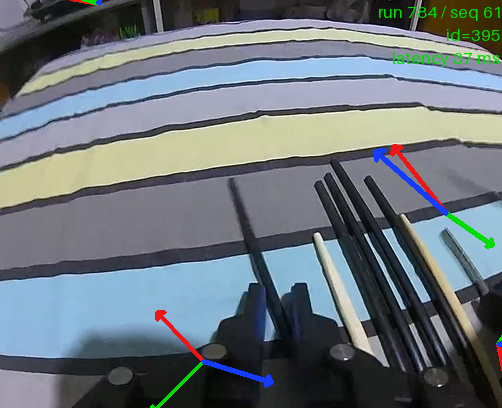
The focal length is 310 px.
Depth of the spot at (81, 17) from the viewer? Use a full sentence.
The depth of the spot at (81, 17) is 74.2 centimetres.
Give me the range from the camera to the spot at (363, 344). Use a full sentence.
Looking through the camera, the spot at (363, 344) is about 10.8 centimetres away.
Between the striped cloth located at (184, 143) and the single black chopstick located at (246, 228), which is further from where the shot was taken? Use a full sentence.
Between the single black chopstick located at (246, 228) and the striped cloth located at (184, 143), the one lying at greater depth is the striped cloth.
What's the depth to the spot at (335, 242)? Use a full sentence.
Looking through the camera, the spot at (335, 242) is about 14.2 centimetres away.
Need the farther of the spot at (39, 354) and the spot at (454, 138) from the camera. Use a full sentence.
When the spot at (39, 354) and the spot at (454, 138) are compared by camera distance, the farther is the spot at (454, 138).
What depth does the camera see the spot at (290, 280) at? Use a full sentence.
From the viewpoint of this photo, the spot at (290, 280) is 13.1 centimetres away.
